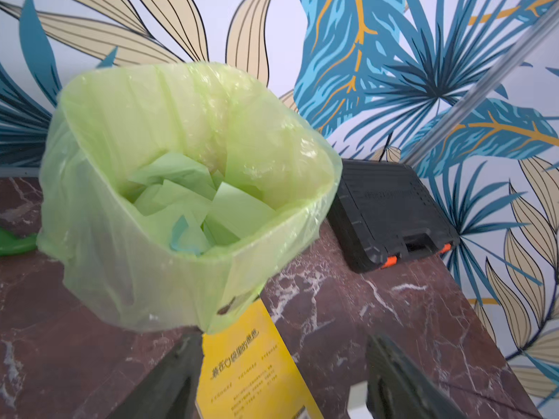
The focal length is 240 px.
[request] To place the yellow book near 252,384 at the pale green sticky note near 172,194, would a person move it down or up in the picture?
[reply] up
[request] If the gripper travels 14 cm the way it's pointing, do its fingertips pass the point level with the pale green sticky note near 172,194? True or false?
[reply] false
[request] In the camera image, which side of the hand is the pale green sticky note near 172,194 on: right or left?
[reply] left
